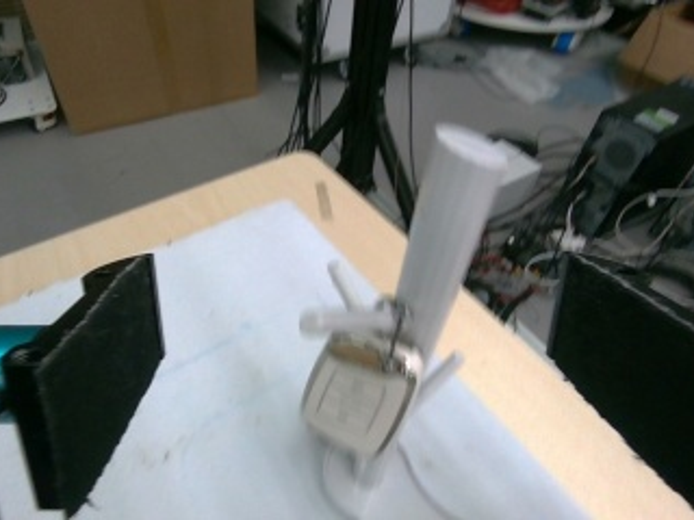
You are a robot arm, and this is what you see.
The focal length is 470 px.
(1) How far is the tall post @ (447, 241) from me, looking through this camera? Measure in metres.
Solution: about 0.136 m
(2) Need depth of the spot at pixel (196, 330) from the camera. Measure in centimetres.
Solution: about 37.8 cm
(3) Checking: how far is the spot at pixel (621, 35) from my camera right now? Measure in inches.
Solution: about 99.8 in
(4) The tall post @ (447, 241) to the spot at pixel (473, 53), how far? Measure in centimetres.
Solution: about 249.8 cm
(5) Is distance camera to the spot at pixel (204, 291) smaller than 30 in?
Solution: yes
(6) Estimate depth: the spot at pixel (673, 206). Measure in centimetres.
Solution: about 142.0 cm
